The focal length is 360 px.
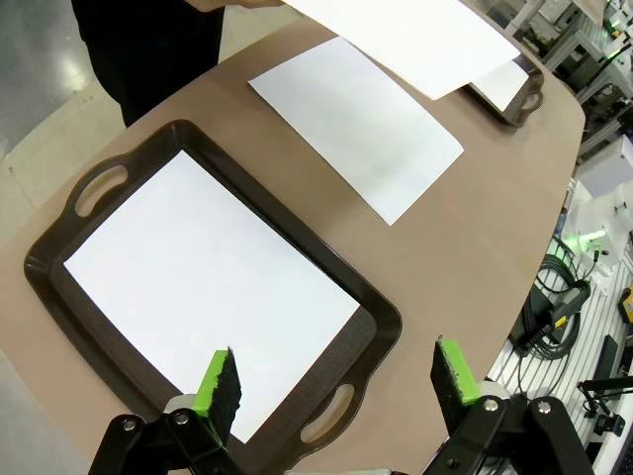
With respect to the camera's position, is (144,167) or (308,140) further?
(308,140)

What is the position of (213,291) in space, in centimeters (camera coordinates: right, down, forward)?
(-11.6, 5.6, 38.9)

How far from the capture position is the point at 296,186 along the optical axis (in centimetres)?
45.9

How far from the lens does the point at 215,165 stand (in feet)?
1.409

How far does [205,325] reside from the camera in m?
0.376

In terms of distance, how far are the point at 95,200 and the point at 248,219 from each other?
199 mm

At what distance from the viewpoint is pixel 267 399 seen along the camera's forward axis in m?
0.367

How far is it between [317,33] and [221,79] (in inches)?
8.19

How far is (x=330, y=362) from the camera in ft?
1.301

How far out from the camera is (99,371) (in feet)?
1.056

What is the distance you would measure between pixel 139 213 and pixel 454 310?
425 mm

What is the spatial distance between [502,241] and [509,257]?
0.091ft

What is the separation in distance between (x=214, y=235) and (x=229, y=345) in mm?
129

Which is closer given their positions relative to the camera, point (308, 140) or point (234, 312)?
point (234, 312)

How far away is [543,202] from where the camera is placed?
57.1 centimetres

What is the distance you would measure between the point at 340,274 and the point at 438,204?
7.72 inches

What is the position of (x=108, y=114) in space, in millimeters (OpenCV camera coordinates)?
(-956, -584, 1383)

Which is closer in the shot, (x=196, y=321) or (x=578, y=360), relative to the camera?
(x=196, y=321)

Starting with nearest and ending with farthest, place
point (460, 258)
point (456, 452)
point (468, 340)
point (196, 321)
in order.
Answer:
point (456, 452), point (196, 321), point (468, 340), point (460, 258)

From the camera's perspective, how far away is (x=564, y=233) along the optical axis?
2.425 ft

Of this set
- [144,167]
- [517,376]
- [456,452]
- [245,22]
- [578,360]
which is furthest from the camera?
[245,22]

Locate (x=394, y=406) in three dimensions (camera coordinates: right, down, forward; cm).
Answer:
(9.6, 20.2, 40.1)

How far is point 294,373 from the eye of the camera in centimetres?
38.3
